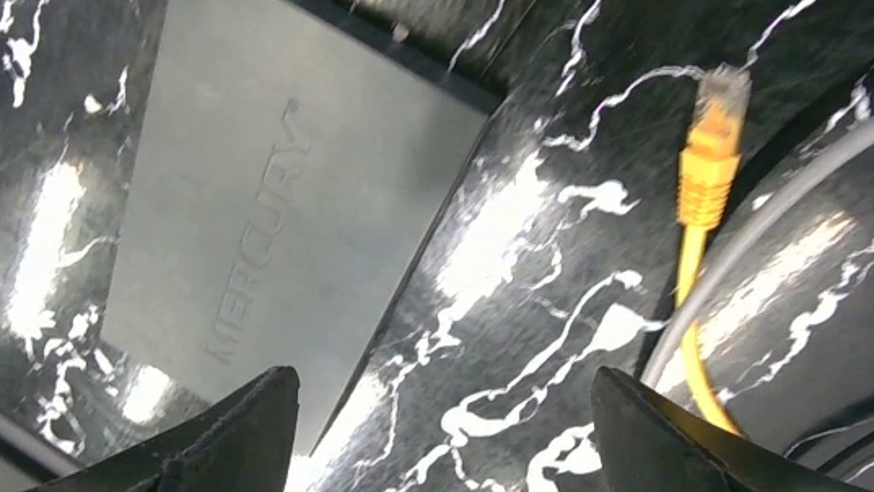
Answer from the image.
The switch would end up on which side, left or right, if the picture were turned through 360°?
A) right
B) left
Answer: B
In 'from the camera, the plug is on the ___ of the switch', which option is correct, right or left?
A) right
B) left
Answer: A
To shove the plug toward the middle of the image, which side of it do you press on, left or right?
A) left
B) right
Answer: B
